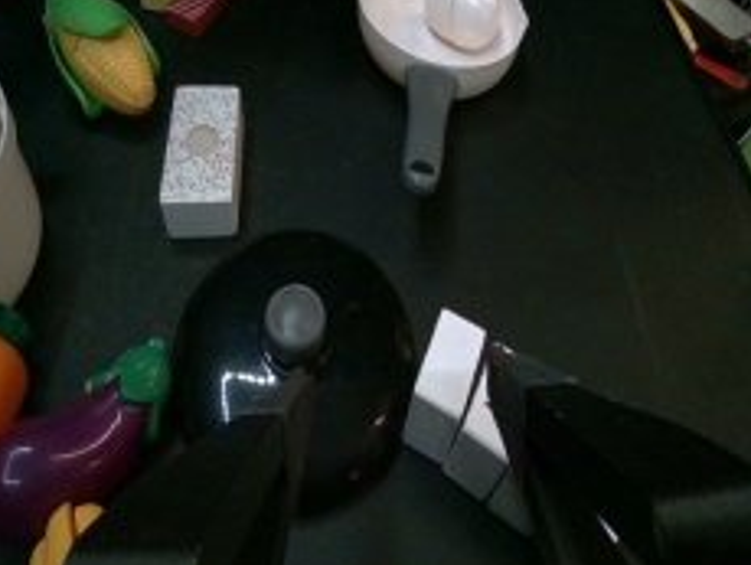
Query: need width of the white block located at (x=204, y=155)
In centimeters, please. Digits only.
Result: 3.9
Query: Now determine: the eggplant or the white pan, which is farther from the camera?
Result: white pan
